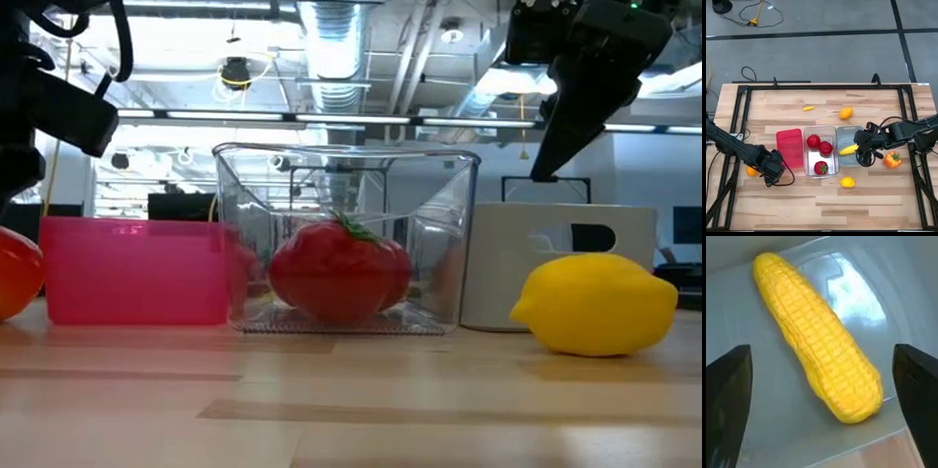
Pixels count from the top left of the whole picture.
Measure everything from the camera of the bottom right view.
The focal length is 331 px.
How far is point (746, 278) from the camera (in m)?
0.234
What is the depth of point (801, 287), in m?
0.204
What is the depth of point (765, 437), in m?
0.216
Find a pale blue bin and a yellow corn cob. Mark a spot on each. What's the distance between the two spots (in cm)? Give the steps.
Pale blue bin: at (911, 251), depth: about 23.7 cm
Yellow corn cob: at (814, 338), depth: about 19.5 cm
Difference in the image plane: about 9.3 cm
Depth difference = 23.7 - 19.5 = 4.2 cm
Total distance = sqrt(difference in the image plane^2 + depth difference^2) = sqrt(9.3^2 + 4.2^2) = 10.2 cm
